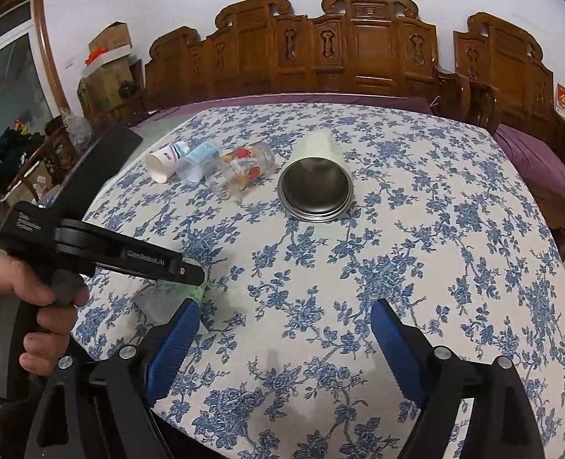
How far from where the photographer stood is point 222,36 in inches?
47.42

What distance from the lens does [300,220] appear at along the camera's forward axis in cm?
31.9

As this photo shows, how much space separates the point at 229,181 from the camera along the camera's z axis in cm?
34.5

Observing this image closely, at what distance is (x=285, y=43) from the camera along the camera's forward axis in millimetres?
1122

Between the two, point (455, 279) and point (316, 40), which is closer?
point (455, 279)

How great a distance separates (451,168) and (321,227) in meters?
0.297

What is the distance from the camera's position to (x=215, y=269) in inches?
11.12

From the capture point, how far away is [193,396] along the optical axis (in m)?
0.176

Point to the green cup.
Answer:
[164,296]

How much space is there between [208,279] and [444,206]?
0.339 meters

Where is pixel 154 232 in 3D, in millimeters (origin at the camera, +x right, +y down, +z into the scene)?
(-203, 4, 350)

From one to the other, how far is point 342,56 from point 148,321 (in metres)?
1.412

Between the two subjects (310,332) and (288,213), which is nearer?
(310,332)

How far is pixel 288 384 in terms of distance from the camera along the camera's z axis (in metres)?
0.180

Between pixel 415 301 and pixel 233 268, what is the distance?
206mm

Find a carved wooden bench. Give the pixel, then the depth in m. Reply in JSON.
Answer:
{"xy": [366, 49], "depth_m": 0.985}

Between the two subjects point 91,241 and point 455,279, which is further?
point 455,279

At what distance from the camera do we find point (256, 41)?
1.167 meters

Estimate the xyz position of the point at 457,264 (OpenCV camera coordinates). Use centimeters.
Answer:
(20.6, 3.9, 23.3)
